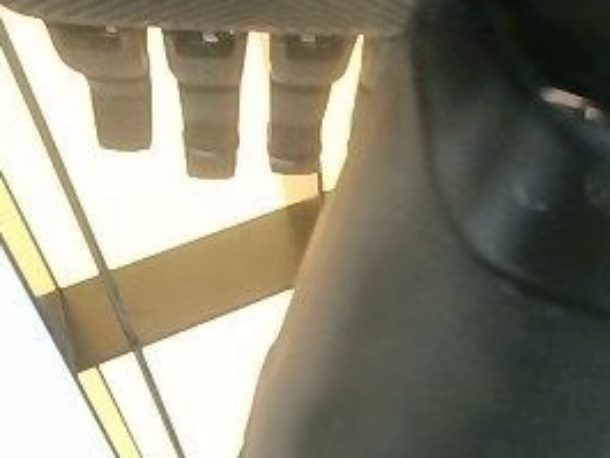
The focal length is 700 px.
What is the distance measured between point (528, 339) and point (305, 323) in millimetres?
23

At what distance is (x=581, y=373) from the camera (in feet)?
0.185

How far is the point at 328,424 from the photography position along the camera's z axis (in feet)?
0.223

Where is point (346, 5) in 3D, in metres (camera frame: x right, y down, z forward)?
(0.004, -0.023, 0.071)

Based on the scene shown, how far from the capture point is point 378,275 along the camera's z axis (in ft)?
0.198

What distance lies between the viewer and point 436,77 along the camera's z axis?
55mm

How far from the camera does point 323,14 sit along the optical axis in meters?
0.075

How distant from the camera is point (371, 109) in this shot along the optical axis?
0.204 feet

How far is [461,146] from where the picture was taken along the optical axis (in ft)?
0.174

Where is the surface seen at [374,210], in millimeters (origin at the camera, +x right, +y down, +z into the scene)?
(6, -1, 60)

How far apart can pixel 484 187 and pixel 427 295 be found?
0.011 meters

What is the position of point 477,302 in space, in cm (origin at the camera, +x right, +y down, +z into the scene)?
(1.3, 0.6, 5.6)

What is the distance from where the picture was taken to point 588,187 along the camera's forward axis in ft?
0.162

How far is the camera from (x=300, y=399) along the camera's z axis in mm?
70
